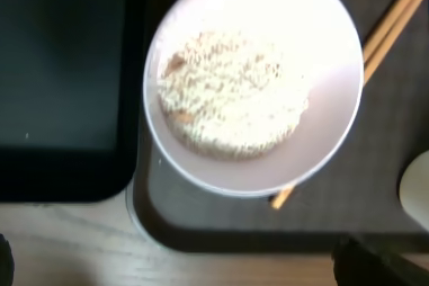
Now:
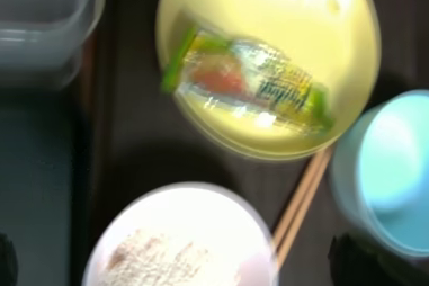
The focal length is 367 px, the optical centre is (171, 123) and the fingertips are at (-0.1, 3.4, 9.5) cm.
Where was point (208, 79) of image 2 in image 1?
out of view
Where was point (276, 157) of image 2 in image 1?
out of view
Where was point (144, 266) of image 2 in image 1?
[207, 73]
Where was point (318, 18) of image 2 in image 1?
out of view
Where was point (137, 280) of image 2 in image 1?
[198, 88]
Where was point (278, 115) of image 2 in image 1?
out of view
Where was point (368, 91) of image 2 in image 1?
out of view
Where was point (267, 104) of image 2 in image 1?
out of view
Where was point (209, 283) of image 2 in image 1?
[277, 101]
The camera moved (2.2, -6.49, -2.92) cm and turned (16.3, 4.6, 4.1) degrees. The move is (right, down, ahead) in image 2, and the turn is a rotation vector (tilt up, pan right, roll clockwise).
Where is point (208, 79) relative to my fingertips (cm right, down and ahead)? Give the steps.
Match in image 1: out of view, so can't triangulate
Depth ≈ 26.1 cm
Right of the camera = (x - centre x) · depth / focal length = (208 - 171) · 26.1 / 367 = 2.6 cm
Down from the camera = (y - centre y) · depth / focal length = (79 - 123) · 26.1 / 367 = -3.1 cm
Offset = (right, down, depth) - fingertips = (2.6, -3.1, 26.1) - (-0.1, 3.4, 9.5) = (2.7, -6.5, 16.6) cm
Between the fingers? no
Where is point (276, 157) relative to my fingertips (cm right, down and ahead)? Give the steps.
Match in image 1: out of view, so can't triangulate
Depth ≈ 28.0 cm
Right of the camera = (x - centre x) · depth / focal length = (276 - 171) · 28.0 / 367 = 8.0 cm
Down from the camera = (y - centre y) · depth / focal length = (157 - 123) · 28.0 / 367 = 2.6 cm
Offset = (right, down, depth) - fingertips = (8.0, 2.6, 28.0) - (-0.1, 3.4, 9.5) = (8.1, -0.8, 18.5) cm
Between the fingers? no
